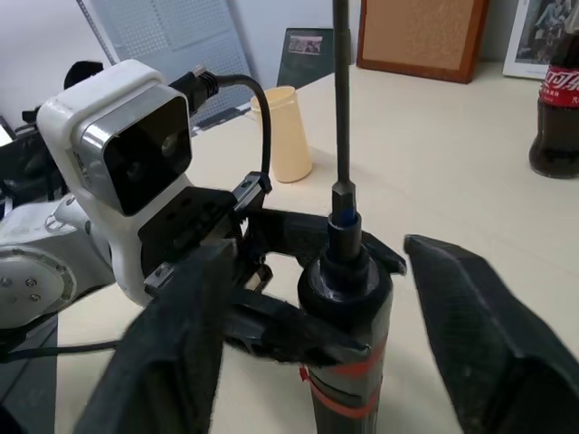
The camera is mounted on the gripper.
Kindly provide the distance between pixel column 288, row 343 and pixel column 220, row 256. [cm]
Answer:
around 3.7 centimeters
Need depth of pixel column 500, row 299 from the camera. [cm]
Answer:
around 6.6 centimeters
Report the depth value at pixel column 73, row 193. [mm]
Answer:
around 133 millimeters
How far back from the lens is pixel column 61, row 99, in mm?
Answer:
around 113 millimeters
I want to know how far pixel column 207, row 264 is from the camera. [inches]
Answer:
around 3.3 inches
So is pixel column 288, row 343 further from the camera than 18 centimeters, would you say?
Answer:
no
